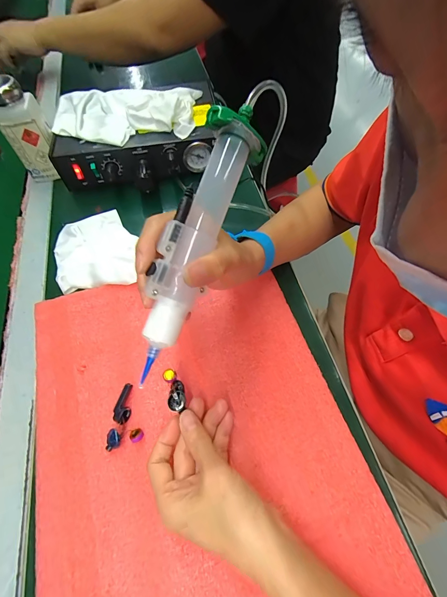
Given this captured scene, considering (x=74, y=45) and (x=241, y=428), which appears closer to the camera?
(x=241, y=428)

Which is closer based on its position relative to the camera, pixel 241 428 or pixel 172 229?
pixel 172 229

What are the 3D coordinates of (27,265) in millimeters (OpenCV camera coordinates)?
(-246, -41, 381)

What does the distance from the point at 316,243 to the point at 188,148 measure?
0.22 metres

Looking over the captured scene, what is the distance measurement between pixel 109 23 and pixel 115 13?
0.065ft

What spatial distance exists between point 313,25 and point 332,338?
73.9 cm

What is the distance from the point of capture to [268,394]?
11.25 inches

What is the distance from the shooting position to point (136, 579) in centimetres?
22.1

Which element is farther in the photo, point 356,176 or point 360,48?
point 360,48

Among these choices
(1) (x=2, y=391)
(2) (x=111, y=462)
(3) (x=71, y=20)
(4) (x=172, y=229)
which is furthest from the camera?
(3) (x=71, y=20)

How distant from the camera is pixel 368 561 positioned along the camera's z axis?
0.22 meters

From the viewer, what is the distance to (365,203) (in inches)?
11.91

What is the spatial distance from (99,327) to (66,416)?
90 millimetres

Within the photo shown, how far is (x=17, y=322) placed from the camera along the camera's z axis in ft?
1.12

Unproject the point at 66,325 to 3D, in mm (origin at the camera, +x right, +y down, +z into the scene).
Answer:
(-169, 29, 325)

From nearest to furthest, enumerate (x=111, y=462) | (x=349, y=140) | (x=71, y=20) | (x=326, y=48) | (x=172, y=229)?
(x=172, y=229) → (x=111, y=462) → (x=71, y=20) → (x=326, y=48) → (x=349, y=140)

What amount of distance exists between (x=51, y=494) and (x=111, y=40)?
648 mm

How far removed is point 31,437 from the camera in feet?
0.92

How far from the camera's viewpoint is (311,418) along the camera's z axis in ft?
0.90

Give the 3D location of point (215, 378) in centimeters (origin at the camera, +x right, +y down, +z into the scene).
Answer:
(-0.7, 7.8, 29.4)

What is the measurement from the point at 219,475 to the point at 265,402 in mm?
94

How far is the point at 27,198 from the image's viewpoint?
444 mm

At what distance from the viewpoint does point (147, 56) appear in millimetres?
541
